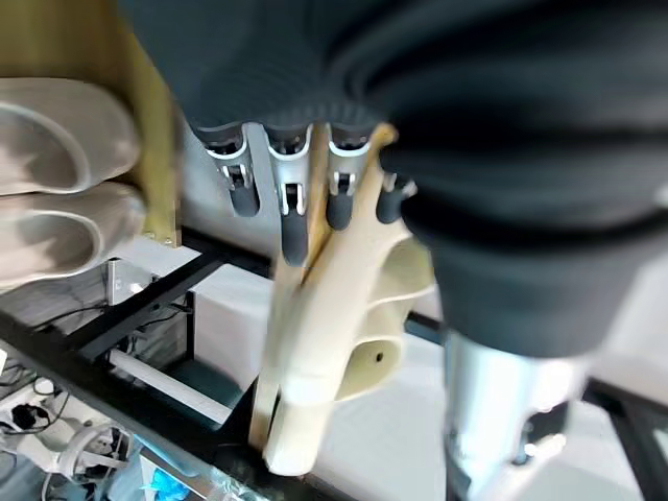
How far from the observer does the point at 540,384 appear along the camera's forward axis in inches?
2.85

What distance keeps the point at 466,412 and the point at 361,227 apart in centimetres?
9.4

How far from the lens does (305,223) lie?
5.75 inches

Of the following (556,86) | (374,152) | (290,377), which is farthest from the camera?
(290,377)

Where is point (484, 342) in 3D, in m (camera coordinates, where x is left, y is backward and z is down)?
(-0.031, -0.070, 0.016)

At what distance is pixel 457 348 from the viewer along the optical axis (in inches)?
3.16

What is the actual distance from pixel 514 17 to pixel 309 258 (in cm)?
13.3

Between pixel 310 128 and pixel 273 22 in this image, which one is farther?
pixel 310 128

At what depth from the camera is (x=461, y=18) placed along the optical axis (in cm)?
4.4

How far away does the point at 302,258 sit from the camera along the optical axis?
15.7 cm

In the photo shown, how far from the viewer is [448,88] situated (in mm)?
48

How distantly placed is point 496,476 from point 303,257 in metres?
0.113

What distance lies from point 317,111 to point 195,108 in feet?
0.096

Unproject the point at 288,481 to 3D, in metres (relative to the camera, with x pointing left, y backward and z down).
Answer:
(0.034, -0.207, 0.133)

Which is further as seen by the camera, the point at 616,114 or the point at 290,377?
the point at 290,377

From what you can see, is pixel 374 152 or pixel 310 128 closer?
pixel 310 128

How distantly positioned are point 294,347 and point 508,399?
0.376 ft

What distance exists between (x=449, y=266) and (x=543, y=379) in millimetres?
35

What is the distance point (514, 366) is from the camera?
0.230 feet

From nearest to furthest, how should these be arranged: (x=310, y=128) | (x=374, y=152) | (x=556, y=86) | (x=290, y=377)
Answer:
(x=556, y=86) → (x=310, y=128) → (x=374, y=152) → (x=290, y=377)

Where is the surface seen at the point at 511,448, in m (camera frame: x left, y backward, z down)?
(-0.048, -0.093, 0.051)

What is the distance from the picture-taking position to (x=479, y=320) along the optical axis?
0.219ft

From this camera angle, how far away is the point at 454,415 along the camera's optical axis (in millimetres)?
106
